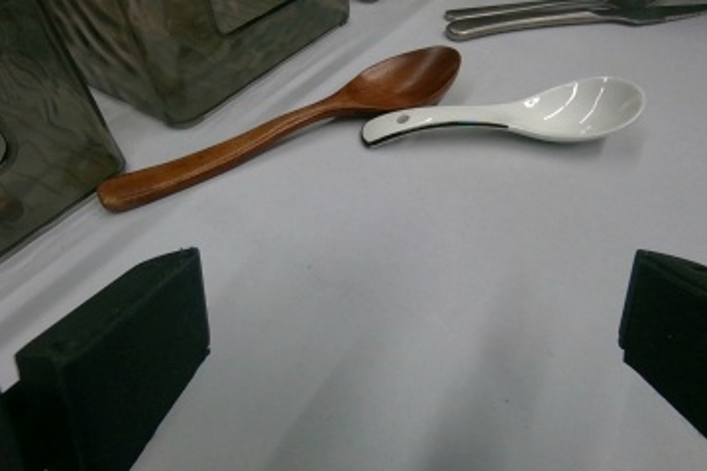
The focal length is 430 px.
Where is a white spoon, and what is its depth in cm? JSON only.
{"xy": [590, 106], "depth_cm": 20.8}
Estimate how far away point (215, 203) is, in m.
0.18
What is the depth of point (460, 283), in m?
0.16
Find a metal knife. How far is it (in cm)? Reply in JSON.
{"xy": [462, 30], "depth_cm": 27.4}
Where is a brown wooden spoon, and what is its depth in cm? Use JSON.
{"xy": [407, 81], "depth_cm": 21.4}
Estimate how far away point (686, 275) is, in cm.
7.2
